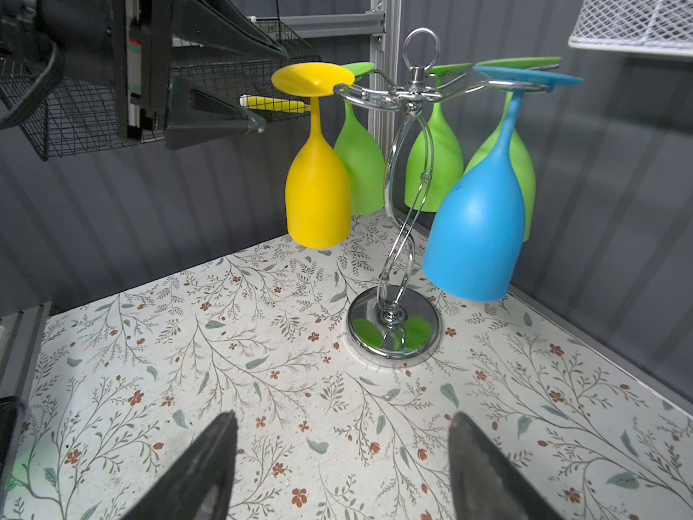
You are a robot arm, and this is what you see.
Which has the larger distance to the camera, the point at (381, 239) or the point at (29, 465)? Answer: The point at (381, 239) is the more distant one.
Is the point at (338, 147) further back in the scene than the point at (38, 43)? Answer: yep
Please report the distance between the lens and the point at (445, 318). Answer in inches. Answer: Close to 20.0 inches.
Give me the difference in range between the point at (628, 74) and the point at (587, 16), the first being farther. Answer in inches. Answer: 3.2 inches.
